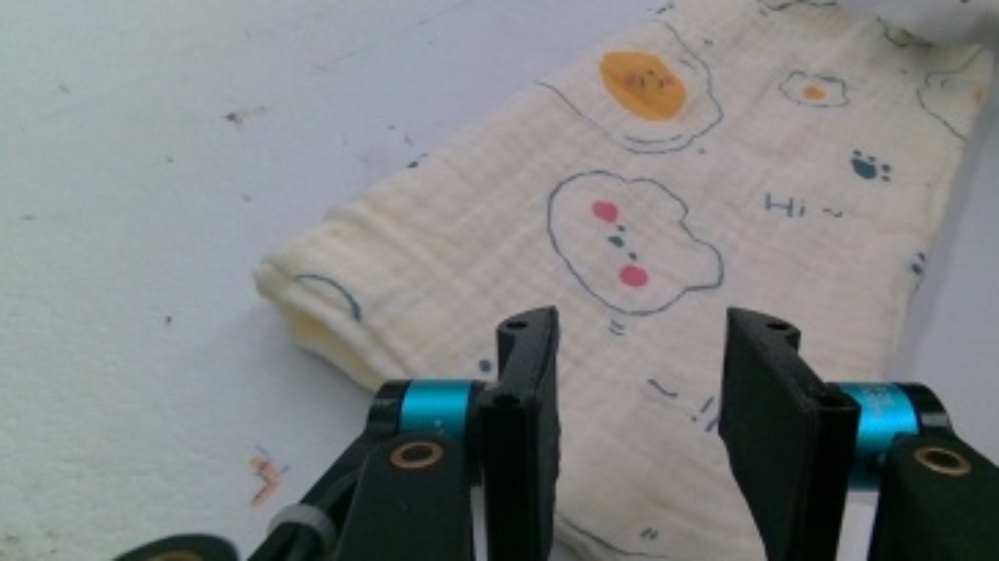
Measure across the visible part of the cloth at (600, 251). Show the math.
Actual span: about 14.6 cm
Edge pixels: (391, 178), (890, 353)
Apparent span = sqrt((890 - 391)^2 + (353 - 178)^2) = 529 px
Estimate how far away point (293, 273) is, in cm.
13.4
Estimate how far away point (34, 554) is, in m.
0.109
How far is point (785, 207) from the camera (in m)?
0.200
